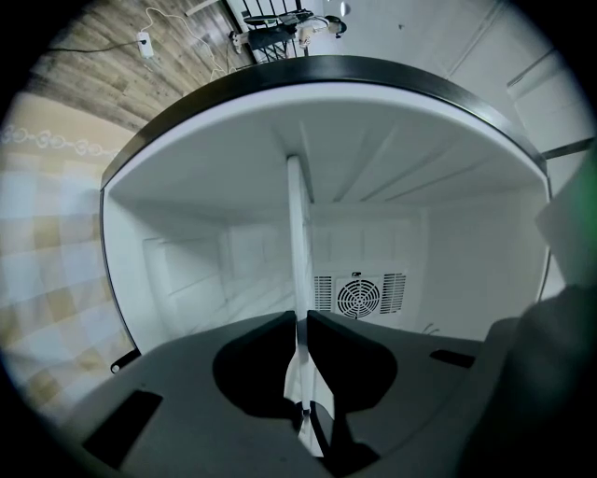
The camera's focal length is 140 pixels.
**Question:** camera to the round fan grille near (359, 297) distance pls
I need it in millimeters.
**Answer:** I'd say 229 millimeters.

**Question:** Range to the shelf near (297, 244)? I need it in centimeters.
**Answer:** Depth: 9.6 centimeters.

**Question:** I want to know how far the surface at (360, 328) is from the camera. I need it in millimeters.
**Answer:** I'd say 64 millimeters.

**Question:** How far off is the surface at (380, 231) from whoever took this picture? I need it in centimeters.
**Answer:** The surface at (380, 231) sits about 22.1 centimeters away.

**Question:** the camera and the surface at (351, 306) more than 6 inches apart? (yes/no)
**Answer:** Yes.

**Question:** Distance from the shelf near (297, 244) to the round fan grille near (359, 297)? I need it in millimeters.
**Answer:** They're about 198 millimeters apart.

